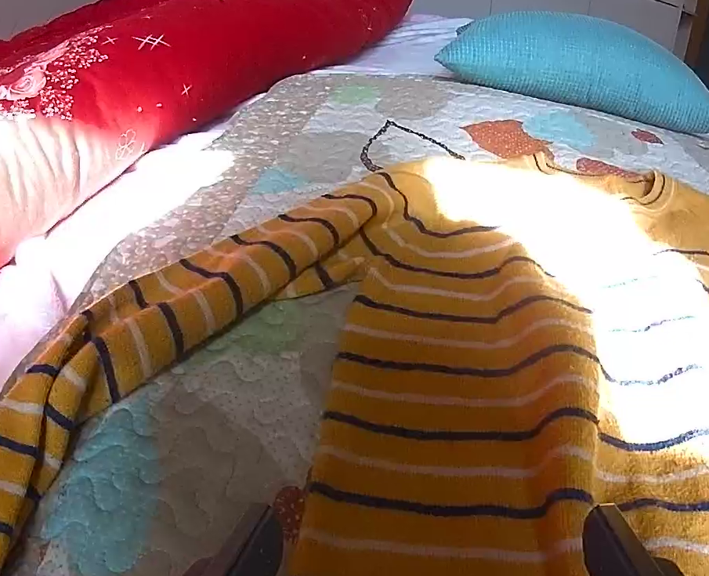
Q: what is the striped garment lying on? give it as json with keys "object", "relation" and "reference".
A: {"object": "striped sweater", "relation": "on", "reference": "patterned quilt"}
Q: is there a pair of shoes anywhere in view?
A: no, there aren't any shoes in view.
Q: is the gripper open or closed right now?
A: the gripper is open, with its two jaws well apart.
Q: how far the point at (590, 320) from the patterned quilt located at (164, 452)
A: The distance separating the point at (590, 320) and the patterned quilt located at (164, 452) is roughly 23.3cm.
